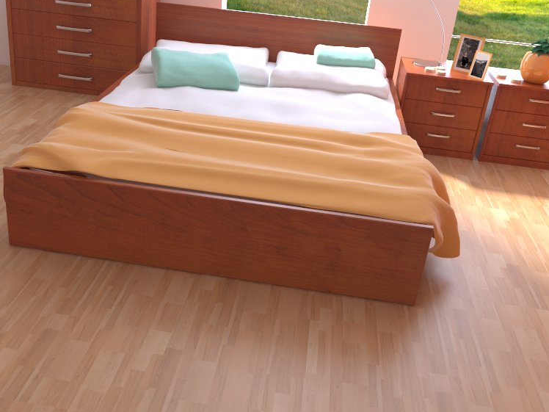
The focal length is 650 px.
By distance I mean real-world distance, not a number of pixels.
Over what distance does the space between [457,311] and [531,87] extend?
64.3 inches

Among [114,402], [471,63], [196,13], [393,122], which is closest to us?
[114,402]

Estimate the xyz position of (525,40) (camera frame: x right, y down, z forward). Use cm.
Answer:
(215, -142, 572)

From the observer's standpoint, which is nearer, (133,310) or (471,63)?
(133,310)

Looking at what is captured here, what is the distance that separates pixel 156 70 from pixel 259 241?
1.33 metres

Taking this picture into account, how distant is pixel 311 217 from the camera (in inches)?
82.7

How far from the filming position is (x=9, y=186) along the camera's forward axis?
216 cm

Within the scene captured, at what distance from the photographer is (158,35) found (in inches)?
153

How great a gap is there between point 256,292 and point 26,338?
742mm

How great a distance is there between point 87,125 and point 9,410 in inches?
48.6

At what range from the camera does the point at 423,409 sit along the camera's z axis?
69.2 inches

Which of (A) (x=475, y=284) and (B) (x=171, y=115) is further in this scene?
(B) (x=171, y=115)

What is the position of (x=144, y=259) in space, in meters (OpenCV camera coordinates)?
(-0.45, 0.19, 2.23)

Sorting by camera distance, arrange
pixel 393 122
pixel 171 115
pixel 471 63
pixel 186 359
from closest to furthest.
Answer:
pixel 186 359, pixel 171 115, pixel 393 122, pixel 471 63

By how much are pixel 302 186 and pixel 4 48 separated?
2977 mm

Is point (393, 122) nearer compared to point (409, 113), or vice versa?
point (393, 122)

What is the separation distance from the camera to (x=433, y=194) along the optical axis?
2259 mm

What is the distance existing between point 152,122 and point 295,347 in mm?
1140

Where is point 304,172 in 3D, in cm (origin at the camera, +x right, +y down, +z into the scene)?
(11, -12, 232)

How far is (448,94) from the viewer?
11.2ft

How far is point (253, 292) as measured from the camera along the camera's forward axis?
2171 millimetres

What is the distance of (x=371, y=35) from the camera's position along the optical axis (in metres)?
3.77

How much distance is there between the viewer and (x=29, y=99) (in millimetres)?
3721
